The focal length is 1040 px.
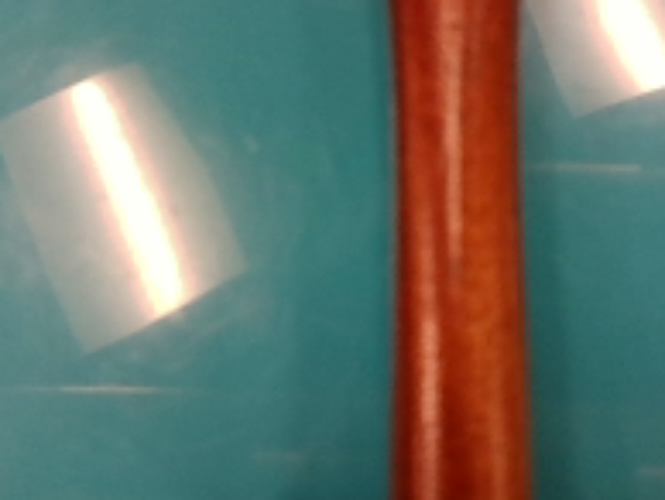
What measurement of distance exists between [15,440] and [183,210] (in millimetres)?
21

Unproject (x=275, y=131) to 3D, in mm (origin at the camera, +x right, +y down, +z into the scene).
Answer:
(-4, -9, 78)

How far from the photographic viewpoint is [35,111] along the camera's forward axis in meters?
0.080

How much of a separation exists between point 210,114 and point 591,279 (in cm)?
3.0

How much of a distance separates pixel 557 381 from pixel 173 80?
1.41 inches

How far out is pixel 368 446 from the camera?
76 millimetres

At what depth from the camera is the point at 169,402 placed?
7.7 cm

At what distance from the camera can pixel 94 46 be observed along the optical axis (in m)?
0.080

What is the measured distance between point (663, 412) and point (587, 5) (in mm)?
30

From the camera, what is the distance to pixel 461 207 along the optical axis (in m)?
0.070

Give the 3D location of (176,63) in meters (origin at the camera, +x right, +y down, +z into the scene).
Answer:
(-0.012, -0.014, 0.079)

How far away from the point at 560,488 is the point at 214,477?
0.025 m

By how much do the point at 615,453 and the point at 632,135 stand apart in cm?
2.3

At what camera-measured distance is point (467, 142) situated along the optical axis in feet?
0.232

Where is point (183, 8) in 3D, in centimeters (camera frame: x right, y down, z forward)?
(-1.1, -1.8, 7.9)

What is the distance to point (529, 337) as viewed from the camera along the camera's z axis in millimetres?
74

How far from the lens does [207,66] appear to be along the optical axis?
0.079m

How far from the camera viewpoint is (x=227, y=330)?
0.254 ft
